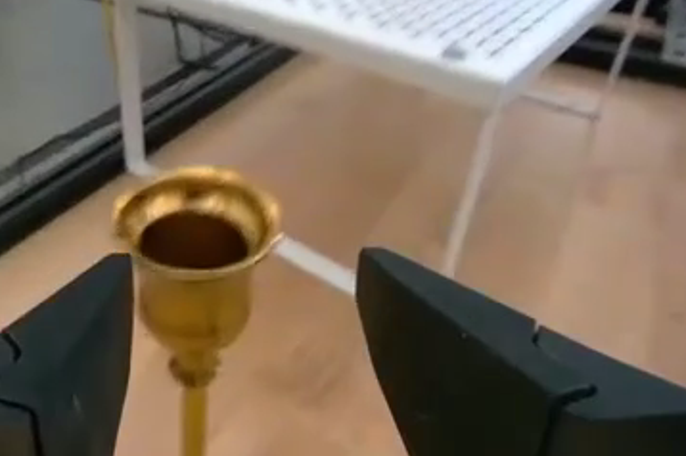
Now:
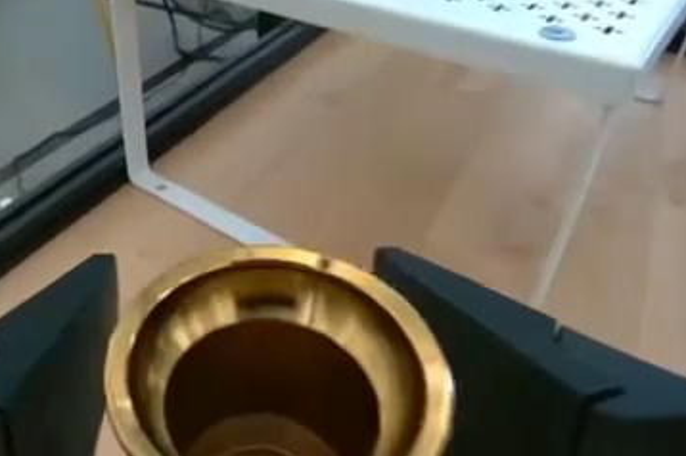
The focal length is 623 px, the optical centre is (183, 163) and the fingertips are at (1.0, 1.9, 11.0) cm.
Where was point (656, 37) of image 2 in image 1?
[529, 59]
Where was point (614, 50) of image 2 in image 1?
[492, 69]
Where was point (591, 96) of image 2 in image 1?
[471, 106]
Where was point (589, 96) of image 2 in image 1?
[470, 106]
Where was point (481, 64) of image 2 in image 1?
[402, 79]
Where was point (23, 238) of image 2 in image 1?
[21, 222]
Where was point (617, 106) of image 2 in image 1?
[491, 113]
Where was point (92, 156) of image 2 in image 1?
[91, 150]
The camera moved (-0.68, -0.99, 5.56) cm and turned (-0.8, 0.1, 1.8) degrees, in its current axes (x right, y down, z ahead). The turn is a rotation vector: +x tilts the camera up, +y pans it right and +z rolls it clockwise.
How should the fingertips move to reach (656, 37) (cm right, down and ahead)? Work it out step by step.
Same point in image 1: (529, 59)
Lens distortion: small
With the camera's turn undone = (529, 59) rotated by (0.8, -0.1, -1.8) degrees = (525, 39)
Shift in x = 525 - 656 = -131 px
Pixels from centre = 525 - 183 = 342 px
Depth = (focal length * move right - pixels from centre * move ahead) / shift = (623 * (-0.68) - 342 * 5.56) / (-131) = (-423.64 - 1901.52) / (-131) = -2325.16 / (-131) = 17.7 cm
Right of the camera ≈ 13.6 cm
Down from the camera ≈ -3.6 cm
Offset = (right, down, depth) - fingertips = (13.6, -3.6, 17.7) - (1.0, 1.9, 11.0) = (12.6, -5.5, 6.7) cm
Is that point where the fingertips would close? no
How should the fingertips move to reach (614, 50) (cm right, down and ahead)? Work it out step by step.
Same point in image 1: (492, 69)
Lens distortion: small
With the camera's turn undone = (492, 69) rotated by (0.8, -0.1, -1.8) degrees = (488, 51)
Shift in x = 488 - 614 = -126 px
Pixels from centre = 488 - 183 = 305 px
Depth = (focal length * move right - pixels from centre * move ahead) / shift = (623 * (-0.68) - 305 * 5.56) / (-126) = (-423.64 - 1695.8) / (-126) = -2119.44 / (-126) = 16.8 cm
Right of the camera ≈ 11.8 cm
Down from the camera ≈ -3.1 cm
Offset = (right, down, depth) - fingertips = (11.8, -3.1, 16.8) - (1.0, 1.9, 11.0) = (10.8, -5.0, 5.8) cm
Is that point where the fingertips would close? no
